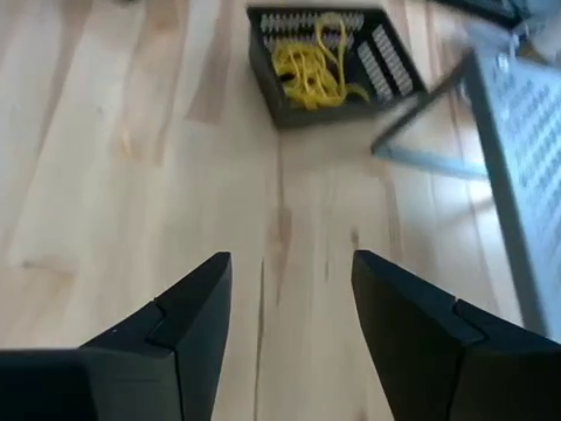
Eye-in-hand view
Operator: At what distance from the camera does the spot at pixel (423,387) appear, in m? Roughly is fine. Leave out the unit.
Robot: 0.07
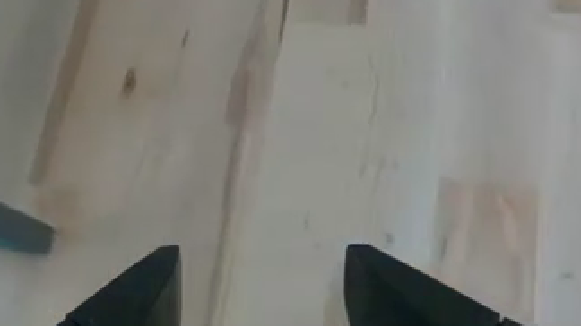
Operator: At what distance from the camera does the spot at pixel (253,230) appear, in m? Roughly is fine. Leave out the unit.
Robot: 0.29
